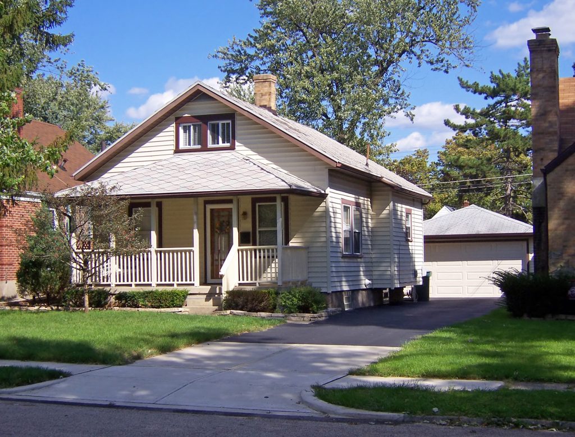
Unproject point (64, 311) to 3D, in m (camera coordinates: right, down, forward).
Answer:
(-5.82, 2.43, 18.33)

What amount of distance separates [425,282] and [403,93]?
1469 centimetres

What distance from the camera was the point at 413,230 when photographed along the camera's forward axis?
2716 cm

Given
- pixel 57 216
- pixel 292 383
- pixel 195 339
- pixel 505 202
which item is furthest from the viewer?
pixel 505 202

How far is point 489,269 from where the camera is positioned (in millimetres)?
30984

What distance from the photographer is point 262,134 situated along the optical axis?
822 inches

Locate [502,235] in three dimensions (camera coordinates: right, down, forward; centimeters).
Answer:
(924, 75, 3020)

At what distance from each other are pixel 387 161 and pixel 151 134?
84.4 feet

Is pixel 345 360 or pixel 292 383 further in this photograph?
pixel 345 360

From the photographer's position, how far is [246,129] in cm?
2111

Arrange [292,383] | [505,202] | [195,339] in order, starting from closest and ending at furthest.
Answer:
[292,383]
[195,339]
[505,202]

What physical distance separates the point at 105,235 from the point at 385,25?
83.1 feet

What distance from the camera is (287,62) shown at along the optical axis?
3900 cm

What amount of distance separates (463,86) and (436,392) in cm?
4402

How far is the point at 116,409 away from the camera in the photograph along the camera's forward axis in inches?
331

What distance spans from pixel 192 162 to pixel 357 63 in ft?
63.4

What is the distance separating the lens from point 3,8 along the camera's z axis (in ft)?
62.1

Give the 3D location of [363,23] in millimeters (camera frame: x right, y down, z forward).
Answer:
(4015, -10251, 37062)

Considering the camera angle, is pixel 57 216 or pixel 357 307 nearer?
pixel 57 216

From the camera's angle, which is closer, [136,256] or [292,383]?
[292,383]

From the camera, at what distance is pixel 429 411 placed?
756 cm

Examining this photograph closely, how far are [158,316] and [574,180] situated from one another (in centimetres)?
1108

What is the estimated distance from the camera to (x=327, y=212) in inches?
786
